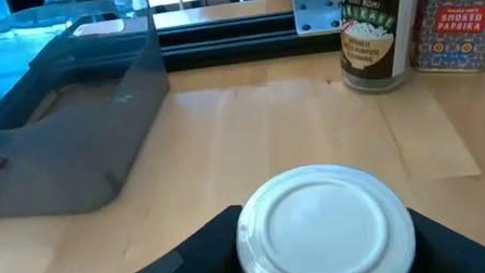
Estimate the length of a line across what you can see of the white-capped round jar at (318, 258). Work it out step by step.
True size ≈ 4.2 cm
Endpoints: (238, 258), (414, 258)
Size in pixels = 414 − 238 = 176 px
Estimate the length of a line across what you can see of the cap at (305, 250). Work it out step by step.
True size ≈ 4.3 cm
Endpoints: (237, 250), (414, 250)
Size in pixels = 414 − 237 = 177 px
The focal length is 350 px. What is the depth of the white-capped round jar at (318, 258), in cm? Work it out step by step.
Distance = focal length × true size / size in pixels = 350 × 4.2 / 176 = 8.4 cm
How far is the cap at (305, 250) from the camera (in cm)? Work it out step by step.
Distance = focal length × true size / size in pixels = 350 × 4.3 / 177 = 8.5 cm
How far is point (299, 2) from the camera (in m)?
0.405
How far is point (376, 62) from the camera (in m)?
0.282
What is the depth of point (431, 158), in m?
0.244
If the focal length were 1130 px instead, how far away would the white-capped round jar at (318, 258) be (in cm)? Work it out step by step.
Distance = focal length × true size / size in pixels = 1130 × 4.2 / 176 = 27.0 cm
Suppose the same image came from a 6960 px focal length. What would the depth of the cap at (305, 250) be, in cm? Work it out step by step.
Distance = focal length × true size / size in pixels = 6960 × 4.3 / 177 = 169.1 cm
